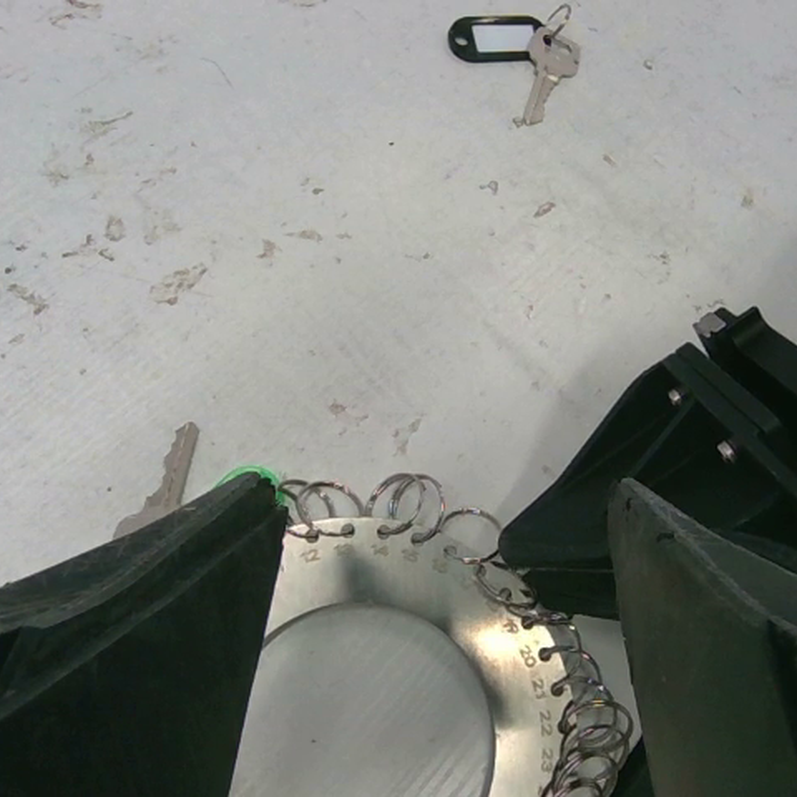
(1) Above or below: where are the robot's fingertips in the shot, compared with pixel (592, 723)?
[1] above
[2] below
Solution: 1
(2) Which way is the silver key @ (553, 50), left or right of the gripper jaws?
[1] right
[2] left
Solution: 1
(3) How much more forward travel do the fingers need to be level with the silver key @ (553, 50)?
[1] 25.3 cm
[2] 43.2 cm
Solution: 1
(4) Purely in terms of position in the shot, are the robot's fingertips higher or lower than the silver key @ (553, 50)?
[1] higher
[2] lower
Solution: 2
